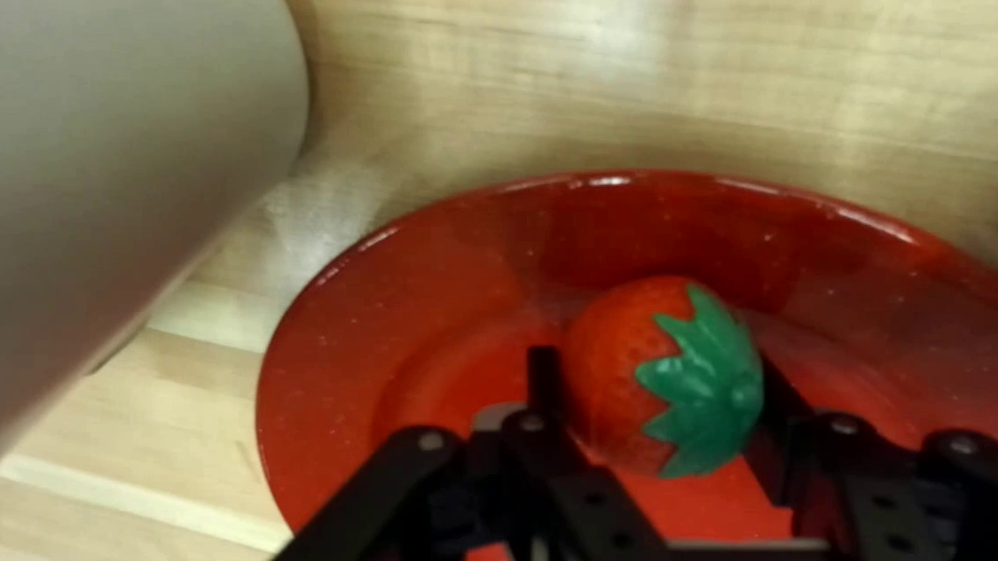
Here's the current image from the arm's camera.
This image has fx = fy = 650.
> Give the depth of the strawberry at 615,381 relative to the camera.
Its depth is about 13.1 centimetres.
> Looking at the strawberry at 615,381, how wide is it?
It measures about 4.1 centimetres.
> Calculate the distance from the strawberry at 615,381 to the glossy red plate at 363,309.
7.3 centimetres
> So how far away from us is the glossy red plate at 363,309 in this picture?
Approximately 16.8 centimetres.
